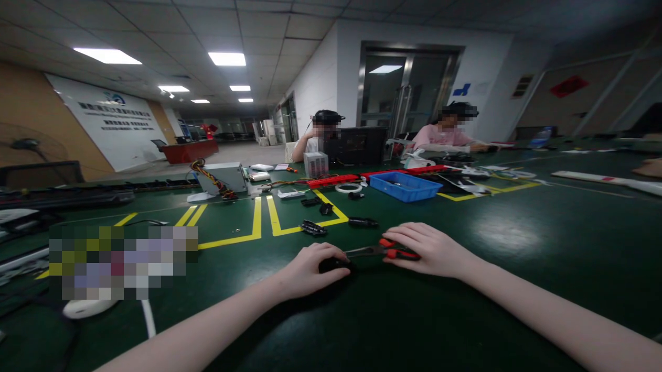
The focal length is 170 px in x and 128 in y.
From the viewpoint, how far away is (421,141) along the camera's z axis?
5.348ft

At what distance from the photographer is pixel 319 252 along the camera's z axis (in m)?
0.275

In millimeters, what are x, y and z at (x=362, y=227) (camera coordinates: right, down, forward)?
(71, 131, 414)

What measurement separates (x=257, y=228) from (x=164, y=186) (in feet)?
2.257

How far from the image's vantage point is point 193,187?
0.751 m

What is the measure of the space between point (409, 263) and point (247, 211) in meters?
0.442

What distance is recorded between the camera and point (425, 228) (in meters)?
0.302

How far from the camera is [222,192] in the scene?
0.533 metres

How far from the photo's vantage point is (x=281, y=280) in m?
0.227

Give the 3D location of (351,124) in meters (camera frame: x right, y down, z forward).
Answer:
(0.340, -1.426, 3.000)

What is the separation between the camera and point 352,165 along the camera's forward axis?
1.030 metres

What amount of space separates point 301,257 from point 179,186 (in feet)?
2.760

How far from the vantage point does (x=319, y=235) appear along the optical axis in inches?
15.04

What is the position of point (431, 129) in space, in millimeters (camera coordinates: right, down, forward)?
(913, -700, 1714)

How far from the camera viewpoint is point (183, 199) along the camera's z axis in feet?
2.108

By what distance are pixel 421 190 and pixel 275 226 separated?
1.496ft
